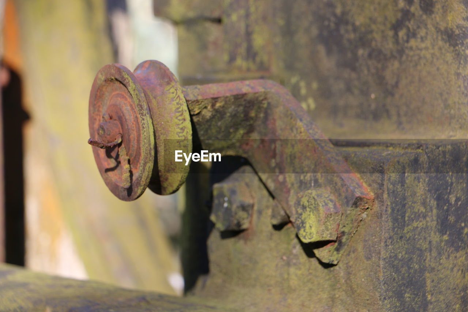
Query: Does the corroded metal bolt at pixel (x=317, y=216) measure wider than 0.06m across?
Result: nope
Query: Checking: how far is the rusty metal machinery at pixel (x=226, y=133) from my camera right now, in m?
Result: Roughly 0.592m from the viewpoint.
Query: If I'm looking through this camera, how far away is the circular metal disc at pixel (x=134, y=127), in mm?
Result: Looks like 533mm.
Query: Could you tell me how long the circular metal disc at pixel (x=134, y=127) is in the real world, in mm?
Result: My estimate is 96mm.
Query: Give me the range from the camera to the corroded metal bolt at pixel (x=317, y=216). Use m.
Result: Roughly 0.539m from the viewpoint.
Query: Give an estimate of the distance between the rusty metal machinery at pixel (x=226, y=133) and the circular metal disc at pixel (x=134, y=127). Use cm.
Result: They're about 8.7cm apart.
